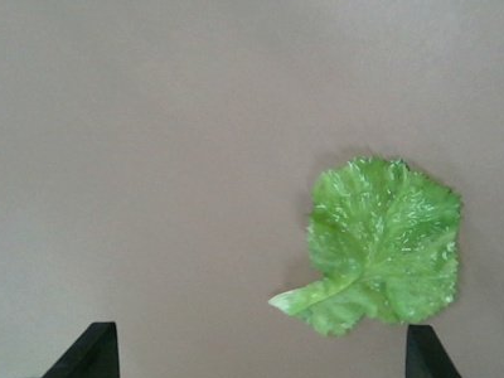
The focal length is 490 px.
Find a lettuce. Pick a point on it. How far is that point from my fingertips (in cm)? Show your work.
Where the fingertips would meet: at (261, 351), depth: about 16.4 cm
Lettuce: at (383, 246), depth: about 36.4 cm
Ahead = object depth - fingertip depth = 36.4 - 16.4 = 20.0 cm
Right of the fingertips: about 7.8 cm
Down from the fingertips: about -0.3 cm
Distance = sqrt(ahead^2 + right^2 + down^2) = sqrt(20.0^2 + 7.8^2 + (-0.3)^2) = 21.5 cm
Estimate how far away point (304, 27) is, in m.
0.375
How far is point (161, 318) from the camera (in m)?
0.454
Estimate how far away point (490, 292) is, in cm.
35.5
